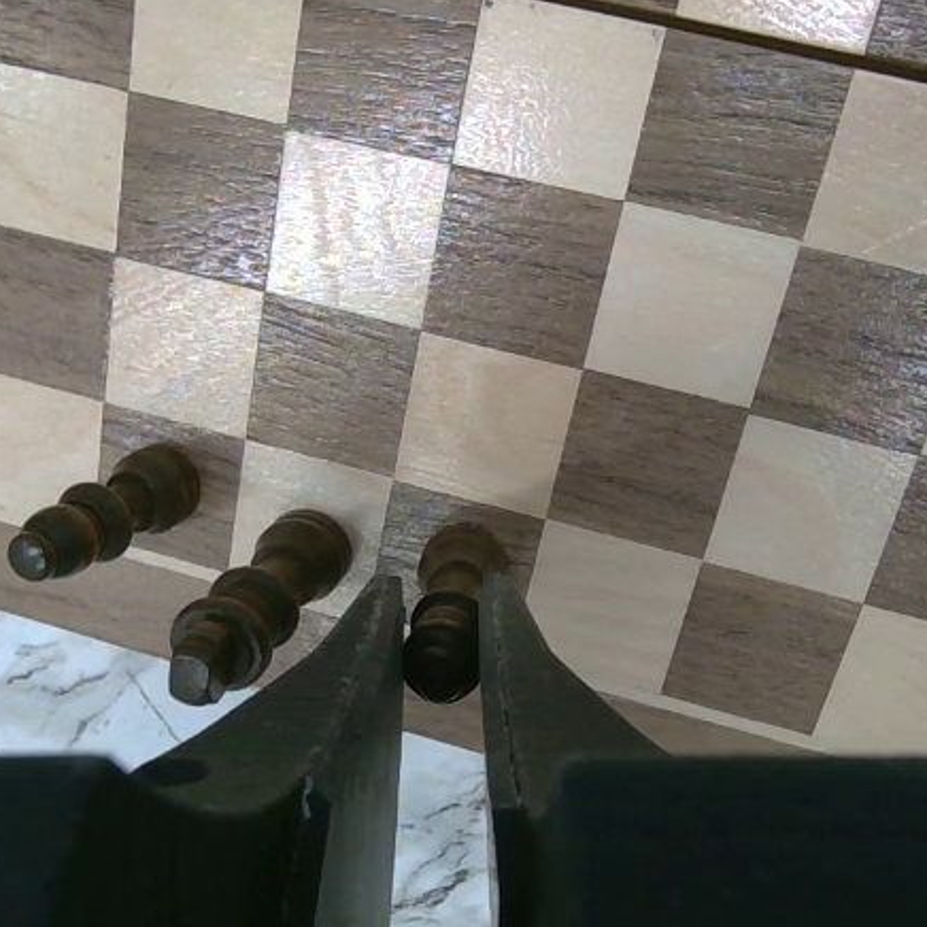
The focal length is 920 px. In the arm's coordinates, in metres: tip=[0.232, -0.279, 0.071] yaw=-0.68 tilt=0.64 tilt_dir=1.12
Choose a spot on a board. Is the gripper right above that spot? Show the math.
Board: at (721, 309)
Spot straight below the gripper: (476, 537)
Offset right in the picture ≈ 0.043 m
Offset up in the picture ≈ 0.044 m
Picture right, in the arm's axes = (cos(yaw), sin(yaw)) = (cos(-0.68), sin(-0.68)) = (0.778, -0.629)
Picture up, in the arm's axes = (-sin(yaw), cos(yaw)) = (0.629, 0.778)
Move = offset right * picture right + offset up * picture up = 0.043 * (0.778, -0.629) + 0.044 * (0.629, 0.778) = (0.061, 0.007) m
New position = tip + move = (0.232, -0.279) + (0.061, 0.007) = (0.293, -0.272) m
Distance to move = sqrt(0.061^2 + 0.007^2) = 0.061 m
Lined up (within 0.02 m)? 0.061 >= 0.02, so no
